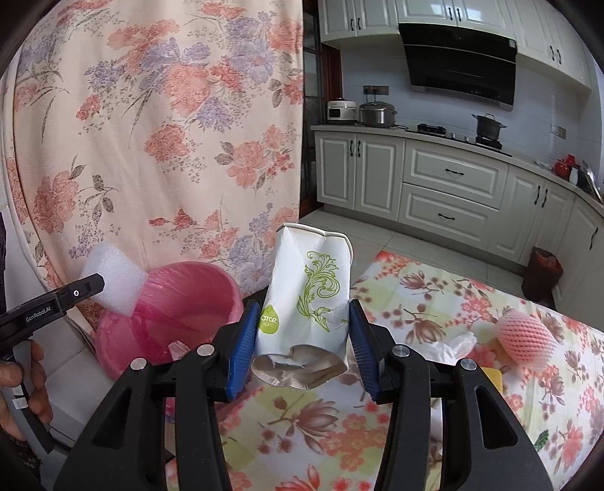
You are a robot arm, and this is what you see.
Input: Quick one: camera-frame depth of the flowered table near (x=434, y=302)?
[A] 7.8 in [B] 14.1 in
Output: [B] 14.1 in
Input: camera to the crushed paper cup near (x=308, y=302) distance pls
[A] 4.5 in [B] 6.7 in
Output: [A] 4.5 in
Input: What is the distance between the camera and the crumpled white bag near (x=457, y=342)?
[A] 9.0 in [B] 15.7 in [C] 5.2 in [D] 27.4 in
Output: [A] 9.0 in
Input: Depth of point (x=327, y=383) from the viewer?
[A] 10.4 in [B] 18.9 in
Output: [A] 10.4 in
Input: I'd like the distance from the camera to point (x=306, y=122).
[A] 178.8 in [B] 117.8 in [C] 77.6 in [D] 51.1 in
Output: [C] 77.6 in
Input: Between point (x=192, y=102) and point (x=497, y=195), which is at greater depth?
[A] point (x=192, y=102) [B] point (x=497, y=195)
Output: [B] point (x=497, y=195)
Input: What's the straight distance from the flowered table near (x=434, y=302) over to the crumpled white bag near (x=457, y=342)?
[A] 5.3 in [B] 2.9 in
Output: [A] 5.3 in
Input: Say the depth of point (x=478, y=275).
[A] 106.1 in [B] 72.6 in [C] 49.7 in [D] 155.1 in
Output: [C] 49.7 in
